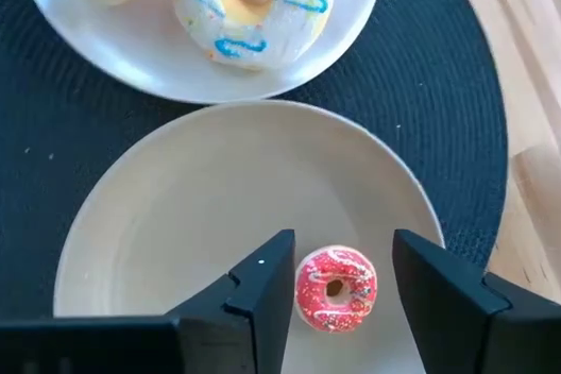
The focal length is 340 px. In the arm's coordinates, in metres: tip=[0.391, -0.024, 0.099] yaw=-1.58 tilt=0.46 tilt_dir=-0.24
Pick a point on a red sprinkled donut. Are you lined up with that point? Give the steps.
Red sprinkled donut: pixel (336, 277)
Where the gripper would land: (316, 228)
Gap right in the picture ≈ 0.010 m
Gap up in the picture ≈ -0.027 m
Picture right, in the arm's axes = (cos(yaw), sin(yaw)) = (cos(-1.58), sin(-1.58)) = (-0.009, -1.000)
Picture up, in the arm's axes = (-sin(yaw), cos(yaw)) = (1.000, -0.009)
Move = gap right × picture right + gap up × picture up = 0.010 × (-0.009, -1.000) + (-0.027) × (1.000, -0.009) = (-0.027, -0.010) m
Goal = tip + move = (0.391, -0.024) + (-0.027, -0.010) = (0.364, -0.034) m
Distance to move = √((-0.027)² + (-0.010)²) = 0.029 m
Lined up (within 0.02 m)? 0.029 ≥ 0.02, so no
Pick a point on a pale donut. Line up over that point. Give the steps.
Pale donut: pixel (251, 35)
Where the gripper would land: (316, 228)
Gap right in the picture ≈ -0.039 m
Gap up in the picture ≈ 0.103 m
Picture right, in the arm's axes = (cos(yaw), sin(yaw)) = (cos(-1.58), sin(-1.58)) = (-0.009, -1.000)
Picture up, in the arm's axes = (-sin(yaw), cos(yaw)) = (1.000, -0.009)
Move = gap right × picture right + gap up × picture up = -0.039 × (-0.009, -1.000) + 0.103 × (1.000, -0.009) = (0.103, 0.038) m
Goal = tip + move = (0.391, -0.024) + (0.103, 0.038) = (0.494, 0.014) m
Distance to move = √(0.103² + 0.038²) = 0.110 m
Lined up before the move (within 0.02 m)? 0.110 ≥ 0.02, so no
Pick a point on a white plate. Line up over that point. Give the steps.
White plate: pixel (131, 38)
Where the gripper would land: (316, 228)
Gap right in the picture ≈ -0.108 m
Gap up in the picture ≈ 0.107 m
Picture right, in the arm's axes = (cos(yaw), sin(yaw)) = (cos(-1.58), sin(-1.58)) = (-0.009, -1.000)
Picture up, in the arm's axes = (-sin(yaw), cos(yaw)) = (1.000, -0.009)
Move = gap right × picture right + gap up × picture up = -0.108 × (-0.009, -1.000) + 0.107 × (1.000, -0.009) = (0.108, 0.107) m
Goal = tip + move = (0.391, -0.024) + (0.108, 0.107) = (0.499, 0.083) m
Distance to move = √(0.108² + 0.107²) = 0.152 m
Lined up before the move (within 0.02 m)? 0.152 ≥ 0.02, so no
